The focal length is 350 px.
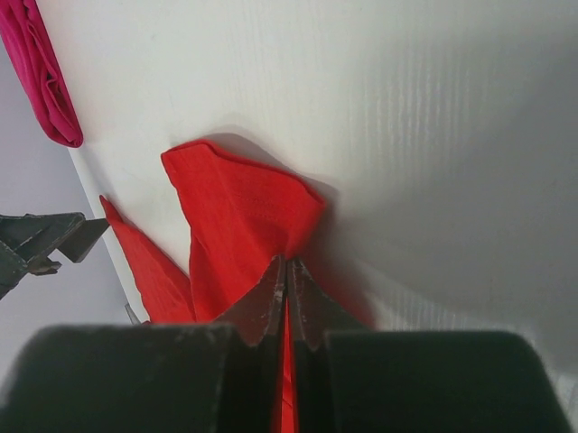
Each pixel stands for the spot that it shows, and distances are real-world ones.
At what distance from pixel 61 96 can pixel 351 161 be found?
496 millimetres

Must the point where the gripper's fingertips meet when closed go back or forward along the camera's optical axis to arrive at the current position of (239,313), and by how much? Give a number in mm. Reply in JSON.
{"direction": "back", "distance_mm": 64}

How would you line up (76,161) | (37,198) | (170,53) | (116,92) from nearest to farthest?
(170,53)
(116,92)
(76,161)
(37,198)

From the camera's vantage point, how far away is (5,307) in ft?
2.50

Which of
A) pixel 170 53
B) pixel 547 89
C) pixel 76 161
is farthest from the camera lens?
pixel 76 161

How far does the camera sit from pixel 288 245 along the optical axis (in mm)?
154

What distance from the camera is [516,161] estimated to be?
0.08 meters

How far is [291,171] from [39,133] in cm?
76.1

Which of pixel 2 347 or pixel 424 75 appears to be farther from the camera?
pixel 2 347

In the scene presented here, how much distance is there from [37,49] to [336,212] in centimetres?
49.4

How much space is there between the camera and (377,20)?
3.67 inches

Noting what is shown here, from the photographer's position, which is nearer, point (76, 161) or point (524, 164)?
point (524, 164)

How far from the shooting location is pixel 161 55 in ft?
0.67

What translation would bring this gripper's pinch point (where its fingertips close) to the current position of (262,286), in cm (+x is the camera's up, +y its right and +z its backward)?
(-0.2, -0.7, 4.3)

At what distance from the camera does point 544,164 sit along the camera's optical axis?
7.6 cm

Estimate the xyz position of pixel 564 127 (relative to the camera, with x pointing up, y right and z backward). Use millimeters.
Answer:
(19, 56, -71)

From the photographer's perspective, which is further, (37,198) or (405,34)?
(37,198)

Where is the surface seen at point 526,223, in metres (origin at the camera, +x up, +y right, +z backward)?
(0.000, 0.056, -0.083)

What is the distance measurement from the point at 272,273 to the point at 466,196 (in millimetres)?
64

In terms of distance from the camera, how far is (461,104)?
0.277ft

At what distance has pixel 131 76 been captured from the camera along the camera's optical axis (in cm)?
25.5

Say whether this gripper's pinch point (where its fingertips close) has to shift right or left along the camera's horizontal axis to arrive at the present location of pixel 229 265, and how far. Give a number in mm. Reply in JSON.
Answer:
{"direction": "left", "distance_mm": 37}

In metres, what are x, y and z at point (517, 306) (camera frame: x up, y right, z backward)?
(-0.022, 0.060, -0.092)

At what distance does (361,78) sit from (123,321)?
1.04 m

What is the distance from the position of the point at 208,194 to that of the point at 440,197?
0.476ft

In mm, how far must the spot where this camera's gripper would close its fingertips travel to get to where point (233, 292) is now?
100

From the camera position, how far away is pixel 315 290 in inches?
4.09
